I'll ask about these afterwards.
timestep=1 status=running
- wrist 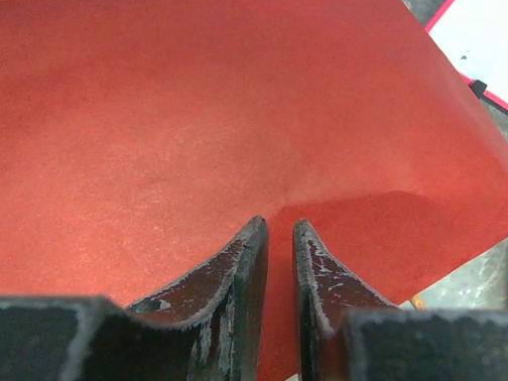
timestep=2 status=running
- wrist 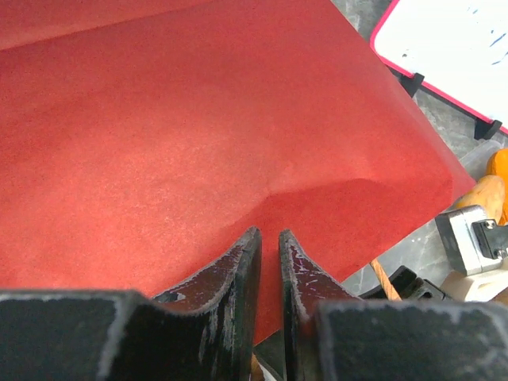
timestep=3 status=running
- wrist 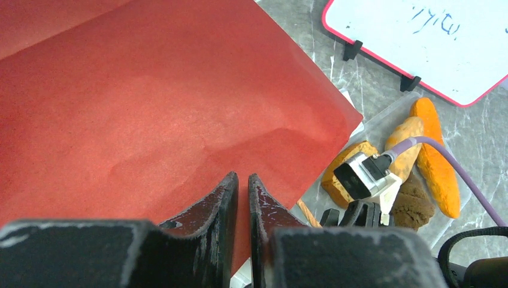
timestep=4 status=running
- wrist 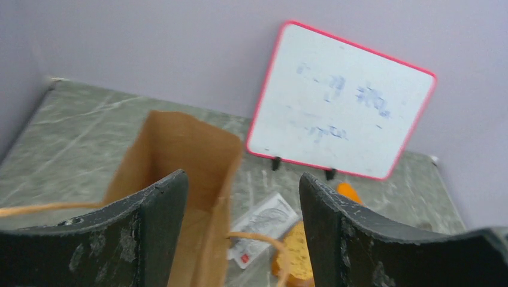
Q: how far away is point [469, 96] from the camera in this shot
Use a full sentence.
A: From the viewpoint of this photo, point [469, 96] is 67.1 cm away.
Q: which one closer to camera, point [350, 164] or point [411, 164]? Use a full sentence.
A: Of the two, point [350, 164] and point [411, 164], the one nearest the camera is point [350, 164].
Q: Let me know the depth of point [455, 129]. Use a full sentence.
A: The estimated depth of point [455, 129] from the camera is 77.4 cm.
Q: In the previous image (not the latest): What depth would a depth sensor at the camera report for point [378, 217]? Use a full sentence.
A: Point [378, 217] is at a depth of 20.3 cm.
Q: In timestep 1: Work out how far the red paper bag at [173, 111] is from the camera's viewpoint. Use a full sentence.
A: The red paper bag at [173, 111] is at a depth of 21.2 cm.
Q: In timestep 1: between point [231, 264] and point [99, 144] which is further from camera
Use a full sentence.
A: Comparing how far point [231, 264] and point [99, 144] are from the camera, the farther is point [99, 144].
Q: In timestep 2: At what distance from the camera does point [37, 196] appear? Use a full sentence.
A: Along the camera's viewing axis, point [37, 196] is 17.1 cm out.
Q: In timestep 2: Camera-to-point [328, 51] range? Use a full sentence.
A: Measured from the camera, point [328, 51] is 24.7 cm away.
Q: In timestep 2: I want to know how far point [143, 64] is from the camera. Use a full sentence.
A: From the look of it, point [143, 64] is 21.3 cm from the camera.
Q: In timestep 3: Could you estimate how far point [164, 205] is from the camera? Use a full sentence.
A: From the lens, point [164, 205] is about 14.0 cm away.
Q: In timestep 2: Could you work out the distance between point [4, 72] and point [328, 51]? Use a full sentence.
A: The segment joining point [4, 72] and point [328, 51] has a length of 20.0 cm.
